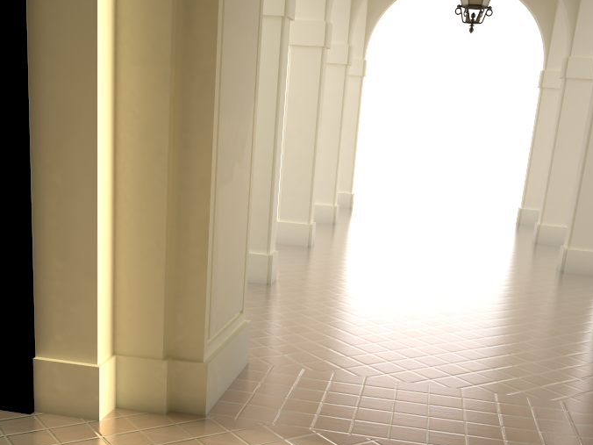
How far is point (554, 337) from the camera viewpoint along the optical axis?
365 inches

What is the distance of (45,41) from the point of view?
17.8ft

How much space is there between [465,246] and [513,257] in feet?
4.37

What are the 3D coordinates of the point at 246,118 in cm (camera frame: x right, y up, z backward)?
(-42, 85, -668)

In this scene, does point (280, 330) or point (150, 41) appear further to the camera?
point (280, 330)

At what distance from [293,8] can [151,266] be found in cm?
613

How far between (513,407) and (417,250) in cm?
886

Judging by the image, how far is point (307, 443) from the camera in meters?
5.50

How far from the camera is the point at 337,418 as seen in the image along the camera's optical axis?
19.9 ft

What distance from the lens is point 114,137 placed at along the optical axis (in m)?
5.71

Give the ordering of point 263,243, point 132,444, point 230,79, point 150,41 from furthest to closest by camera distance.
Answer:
point 263,243
point 230,79
point 150,41
point 132,444

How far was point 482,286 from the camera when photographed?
12169 millimetres

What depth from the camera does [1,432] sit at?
17.3 ft

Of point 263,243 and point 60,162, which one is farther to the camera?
point 263,243

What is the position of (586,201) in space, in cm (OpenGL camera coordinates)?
(512, 34, -1396)

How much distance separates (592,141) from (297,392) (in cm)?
931

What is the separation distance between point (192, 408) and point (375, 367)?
7.46ft

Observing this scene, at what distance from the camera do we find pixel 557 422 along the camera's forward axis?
6350 millimetres

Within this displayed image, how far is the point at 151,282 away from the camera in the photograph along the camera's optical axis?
580 cm

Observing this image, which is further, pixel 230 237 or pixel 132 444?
pixel 230 237

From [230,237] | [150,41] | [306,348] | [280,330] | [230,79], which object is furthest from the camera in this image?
[280,330]

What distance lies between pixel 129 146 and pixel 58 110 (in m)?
0.54

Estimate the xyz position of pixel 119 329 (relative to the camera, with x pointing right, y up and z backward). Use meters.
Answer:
(-1.37, -0.82, -5.89)
